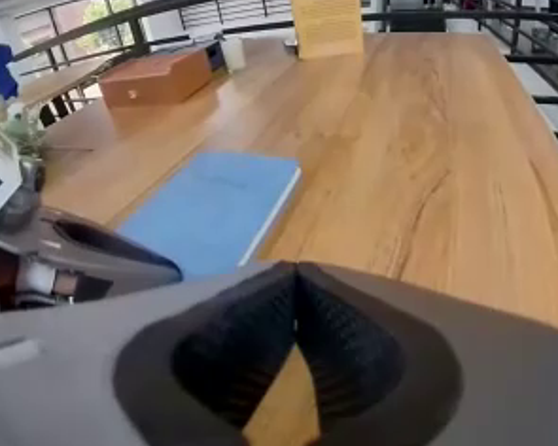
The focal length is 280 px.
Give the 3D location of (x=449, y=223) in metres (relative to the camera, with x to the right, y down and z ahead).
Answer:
(0.141, 0.008, 0.222)

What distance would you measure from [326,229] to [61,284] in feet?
0.63

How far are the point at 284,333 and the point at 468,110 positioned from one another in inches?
14.88

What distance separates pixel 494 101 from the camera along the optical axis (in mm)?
324

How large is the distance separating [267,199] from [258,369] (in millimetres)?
194

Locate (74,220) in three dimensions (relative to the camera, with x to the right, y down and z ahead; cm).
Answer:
(-14.7, 0.7, 19.1)

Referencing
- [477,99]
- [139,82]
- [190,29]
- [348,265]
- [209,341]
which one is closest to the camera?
[209,341]

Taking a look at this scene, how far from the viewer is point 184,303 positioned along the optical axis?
0.09 meters

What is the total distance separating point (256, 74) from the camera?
22.40 inches

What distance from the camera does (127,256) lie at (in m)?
0.21

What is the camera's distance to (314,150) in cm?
33.3

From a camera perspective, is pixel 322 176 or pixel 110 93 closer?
pixel 322 176

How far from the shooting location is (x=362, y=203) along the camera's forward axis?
0.855ft

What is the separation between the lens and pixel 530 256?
0.18 m

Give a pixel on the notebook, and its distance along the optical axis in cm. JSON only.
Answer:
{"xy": [212, 201], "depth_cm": 29.7}

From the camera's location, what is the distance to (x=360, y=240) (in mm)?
235

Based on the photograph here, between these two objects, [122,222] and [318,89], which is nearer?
[122,222]

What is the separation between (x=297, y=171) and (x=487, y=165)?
205 millimetres
